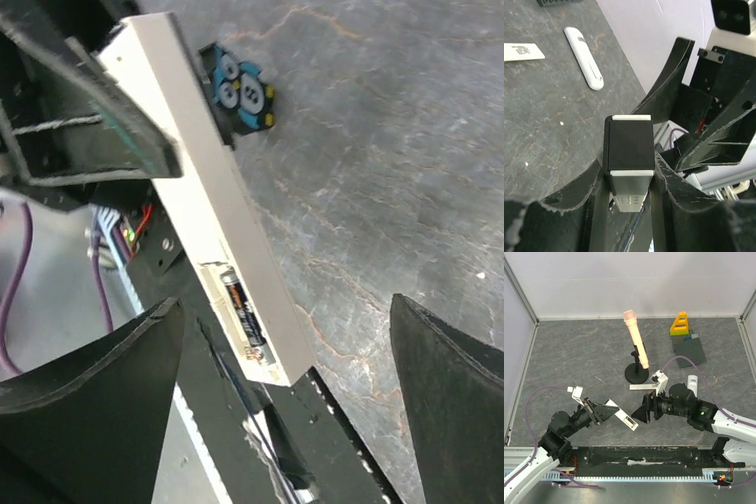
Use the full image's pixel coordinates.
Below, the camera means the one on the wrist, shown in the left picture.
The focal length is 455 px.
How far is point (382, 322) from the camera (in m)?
0.291
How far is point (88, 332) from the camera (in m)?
0.487
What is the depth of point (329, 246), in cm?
32.4
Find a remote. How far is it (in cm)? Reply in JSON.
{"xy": [202, 200], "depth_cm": 16.8}
